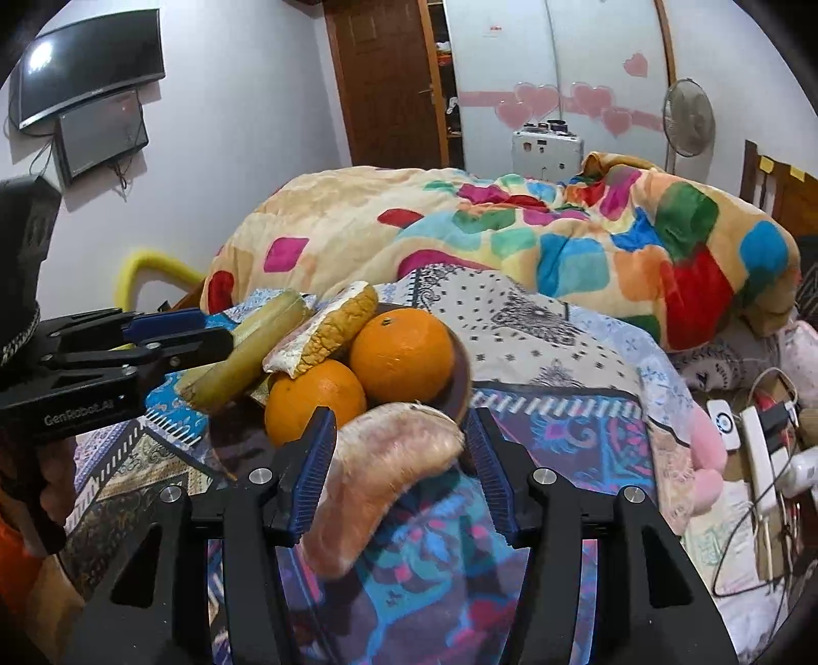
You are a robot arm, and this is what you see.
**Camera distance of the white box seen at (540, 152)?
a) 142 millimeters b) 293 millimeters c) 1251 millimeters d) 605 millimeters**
c

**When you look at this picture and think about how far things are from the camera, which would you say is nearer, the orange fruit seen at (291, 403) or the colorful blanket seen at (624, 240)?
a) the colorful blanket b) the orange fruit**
b

